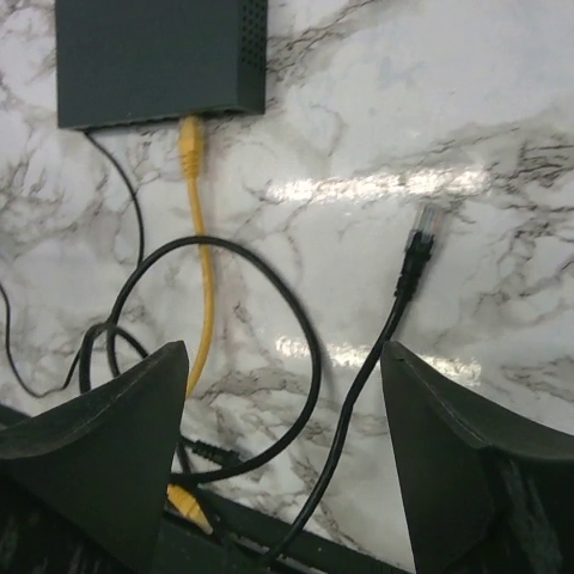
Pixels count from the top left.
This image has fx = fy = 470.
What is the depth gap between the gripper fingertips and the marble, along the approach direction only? approximately 96 millimeters
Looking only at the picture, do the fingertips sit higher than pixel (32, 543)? yes
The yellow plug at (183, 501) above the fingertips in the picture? no
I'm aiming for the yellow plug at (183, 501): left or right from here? left
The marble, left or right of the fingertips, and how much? right: 99 millimeters
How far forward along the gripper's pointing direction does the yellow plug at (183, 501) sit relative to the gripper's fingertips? approximately 16 millimeters
